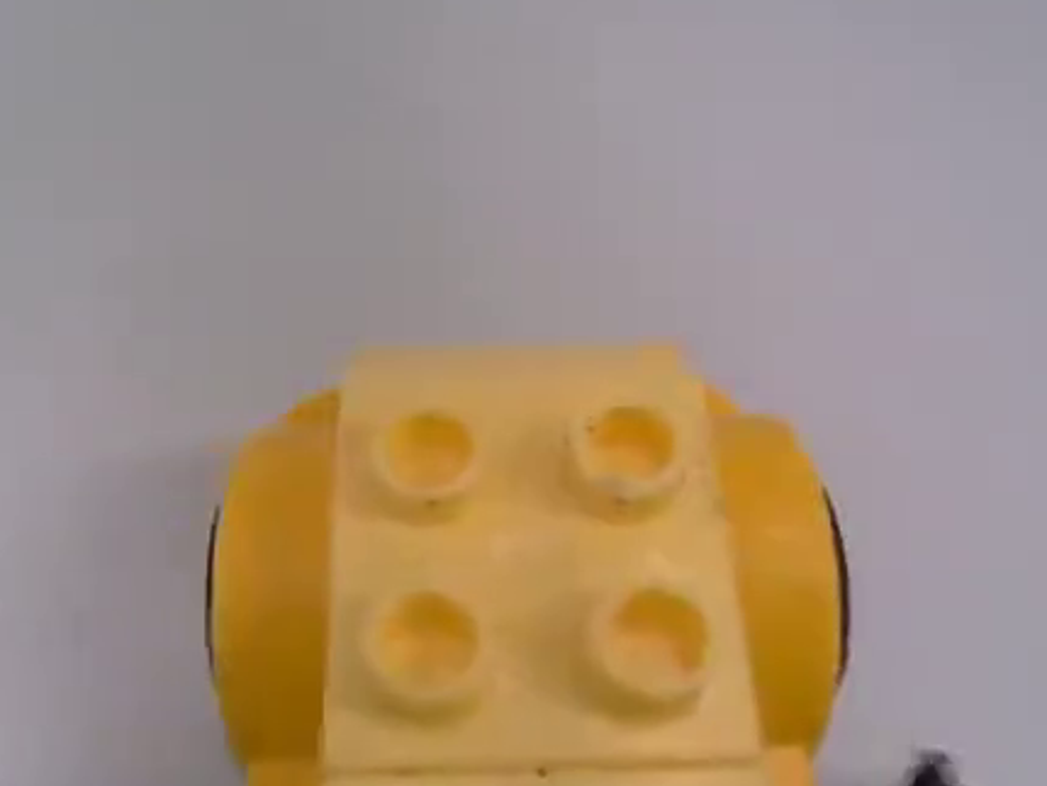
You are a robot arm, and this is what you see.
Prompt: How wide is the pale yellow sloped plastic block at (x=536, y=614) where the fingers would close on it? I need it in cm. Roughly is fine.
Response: Probably around 3 cm.

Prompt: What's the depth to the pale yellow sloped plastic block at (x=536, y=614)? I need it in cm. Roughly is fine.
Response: Around 7 cm.

